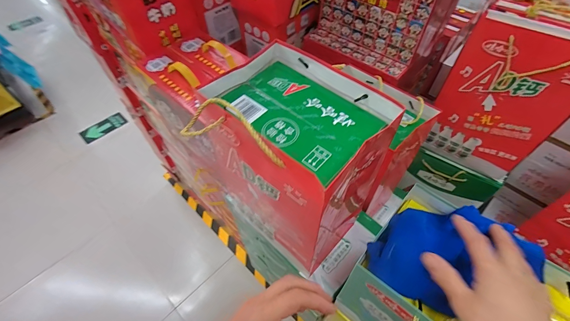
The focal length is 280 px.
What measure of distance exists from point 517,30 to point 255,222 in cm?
62.9

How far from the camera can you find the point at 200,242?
5.465 ft

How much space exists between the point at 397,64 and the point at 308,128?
1.293 ft

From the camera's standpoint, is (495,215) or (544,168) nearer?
(544,168)

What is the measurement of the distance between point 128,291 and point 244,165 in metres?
1.549

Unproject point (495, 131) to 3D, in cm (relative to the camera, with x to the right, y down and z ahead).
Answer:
(49.0, -6.9, 66.1)

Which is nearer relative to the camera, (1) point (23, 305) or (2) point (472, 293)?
(2) point (472, 293)

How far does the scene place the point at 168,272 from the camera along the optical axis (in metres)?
1.623

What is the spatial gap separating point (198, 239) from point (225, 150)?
4.508 feet

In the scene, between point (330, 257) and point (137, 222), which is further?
point (137, 222)

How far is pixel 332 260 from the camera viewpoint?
1.996 ft

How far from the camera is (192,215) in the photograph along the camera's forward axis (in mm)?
1617

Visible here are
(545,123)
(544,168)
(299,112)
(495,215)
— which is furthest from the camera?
(495,215)

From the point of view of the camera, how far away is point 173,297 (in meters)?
1.628

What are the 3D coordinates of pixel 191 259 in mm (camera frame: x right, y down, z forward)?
(-550, 580, 1662)

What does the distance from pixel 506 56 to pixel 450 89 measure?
126 millimetres

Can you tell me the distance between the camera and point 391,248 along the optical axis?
1.126ft

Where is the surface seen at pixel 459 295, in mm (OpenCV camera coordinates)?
(168, 130, 274)

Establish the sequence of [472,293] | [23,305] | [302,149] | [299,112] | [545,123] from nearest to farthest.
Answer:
[472,293]
[302,149]
[299,112]
[545,123]
[23,305]

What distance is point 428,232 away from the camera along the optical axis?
35.8 centimetres

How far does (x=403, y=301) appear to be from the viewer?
33.8 centimetres

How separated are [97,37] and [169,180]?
2.858ft

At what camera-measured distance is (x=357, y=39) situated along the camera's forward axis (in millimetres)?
694
